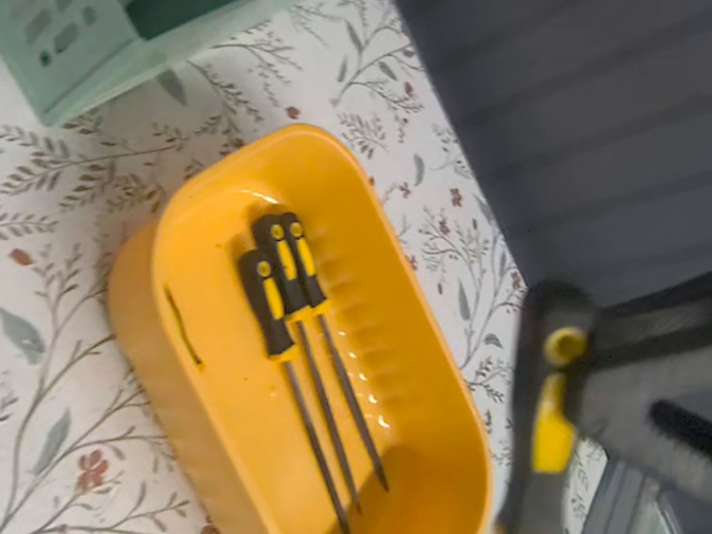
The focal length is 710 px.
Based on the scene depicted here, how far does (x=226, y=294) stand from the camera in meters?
0.39

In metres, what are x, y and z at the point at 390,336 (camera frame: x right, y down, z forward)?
(0.019, 0.038, 0.445)

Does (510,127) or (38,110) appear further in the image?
(510,127)

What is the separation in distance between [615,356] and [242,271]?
10.37 inches

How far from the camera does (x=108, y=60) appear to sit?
28.8cm

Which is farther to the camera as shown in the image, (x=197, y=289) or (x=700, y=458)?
(x=197, y=289)

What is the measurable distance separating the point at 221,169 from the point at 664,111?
1.317 ft

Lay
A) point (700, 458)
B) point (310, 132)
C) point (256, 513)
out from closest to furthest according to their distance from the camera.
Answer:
point (700, 458), point (256, 513), point (310, 132)

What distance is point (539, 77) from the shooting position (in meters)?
0.61

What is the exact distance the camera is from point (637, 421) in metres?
0.17

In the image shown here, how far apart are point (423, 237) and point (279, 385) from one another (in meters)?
0.18

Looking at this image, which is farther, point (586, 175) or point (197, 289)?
point (586, 175)

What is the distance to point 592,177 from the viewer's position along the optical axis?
0.63 metres

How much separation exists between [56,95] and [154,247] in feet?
0.30

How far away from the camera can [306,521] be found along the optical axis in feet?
1.34

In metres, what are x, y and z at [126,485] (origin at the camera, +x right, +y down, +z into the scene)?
(-0.108, 0.094, 0.334)

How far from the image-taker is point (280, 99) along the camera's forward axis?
1.504ft

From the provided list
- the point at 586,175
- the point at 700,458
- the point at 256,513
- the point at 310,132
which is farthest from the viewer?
the point at 586,175

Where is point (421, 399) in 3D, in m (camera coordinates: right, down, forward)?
(0.038, 0.074, 0.451)

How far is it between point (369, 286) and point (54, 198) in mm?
190

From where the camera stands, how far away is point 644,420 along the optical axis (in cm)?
16.6

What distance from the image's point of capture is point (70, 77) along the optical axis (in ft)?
1.01

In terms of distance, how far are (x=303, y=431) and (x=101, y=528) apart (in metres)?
0.13
